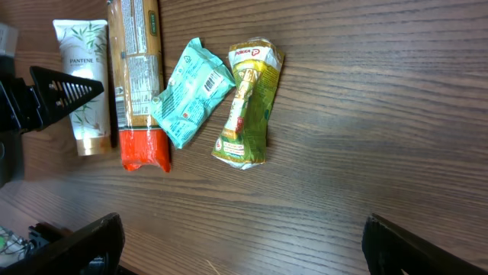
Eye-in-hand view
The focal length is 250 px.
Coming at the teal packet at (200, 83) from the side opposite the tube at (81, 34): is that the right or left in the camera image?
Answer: right
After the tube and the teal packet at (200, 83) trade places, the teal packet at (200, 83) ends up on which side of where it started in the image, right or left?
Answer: left
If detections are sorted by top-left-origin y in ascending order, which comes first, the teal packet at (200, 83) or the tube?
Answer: the tube
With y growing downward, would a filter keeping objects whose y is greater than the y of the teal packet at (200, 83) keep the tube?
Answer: no
